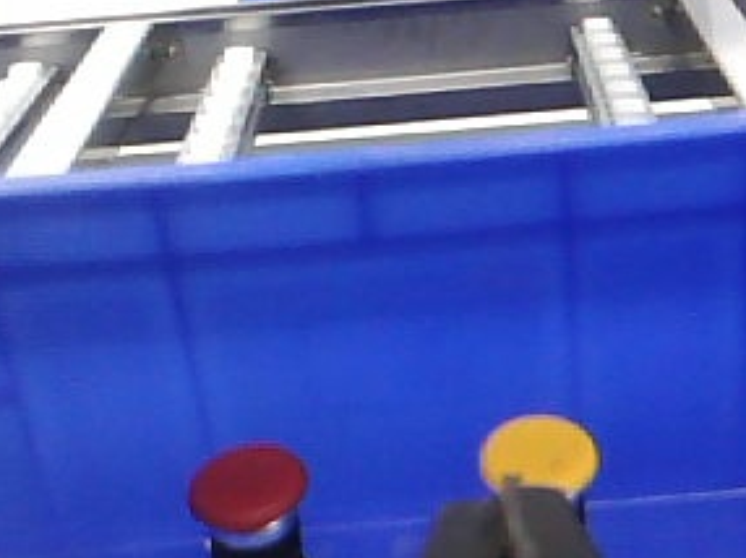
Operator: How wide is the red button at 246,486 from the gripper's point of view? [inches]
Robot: 1.4 inches
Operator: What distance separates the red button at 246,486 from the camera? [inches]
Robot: 16.0 inches
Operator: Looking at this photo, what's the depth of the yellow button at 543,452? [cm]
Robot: 40.6 centimeters
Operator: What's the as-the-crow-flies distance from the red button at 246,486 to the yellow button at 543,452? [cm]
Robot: 9.5 centimeters
